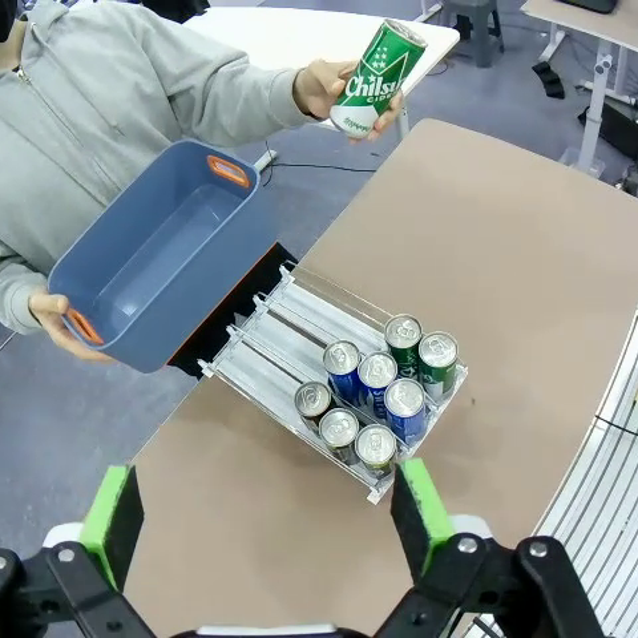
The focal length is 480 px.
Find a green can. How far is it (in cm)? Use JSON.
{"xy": [439, 346], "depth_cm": 59.6}
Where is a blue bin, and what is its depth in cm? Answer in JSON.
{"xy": [149, 271], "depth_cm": 74.3}
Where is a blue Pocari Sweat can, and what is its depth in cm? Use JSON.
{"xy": [403, 398], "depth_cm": 57.7}
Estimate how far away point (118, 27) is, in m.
0.670
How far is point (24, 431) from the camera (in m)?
2.018
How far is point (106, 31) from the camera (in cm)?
66.0
